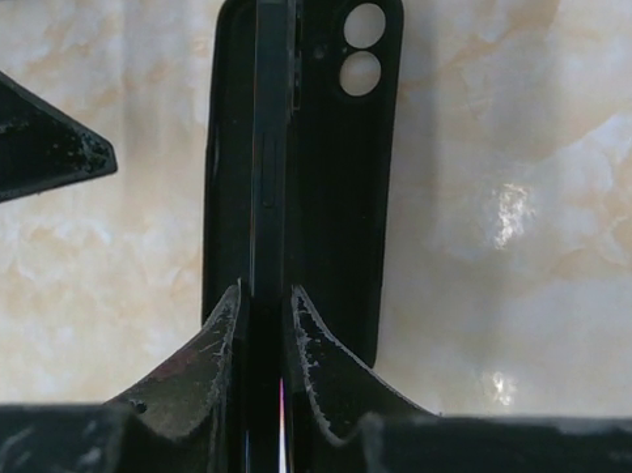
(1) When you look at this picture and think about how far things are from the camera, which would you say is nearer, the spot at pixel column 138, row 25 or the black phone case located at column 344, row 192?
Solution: black phone case located at column 344, row 192
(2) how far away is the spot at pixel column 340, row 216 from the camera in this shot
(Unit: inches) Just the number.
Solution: 8.4
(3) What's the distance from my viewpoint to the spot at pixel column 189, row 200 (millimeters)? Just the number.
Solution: 252
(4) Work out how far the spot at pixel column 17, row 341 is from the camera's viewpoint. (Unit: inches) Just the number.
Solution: 12.5
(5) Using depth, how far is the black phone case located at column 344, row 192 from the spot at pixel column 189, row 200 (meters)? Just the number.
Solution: 0.079
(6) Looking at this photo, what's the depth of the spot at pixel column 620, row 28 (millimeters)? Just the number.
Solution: 172
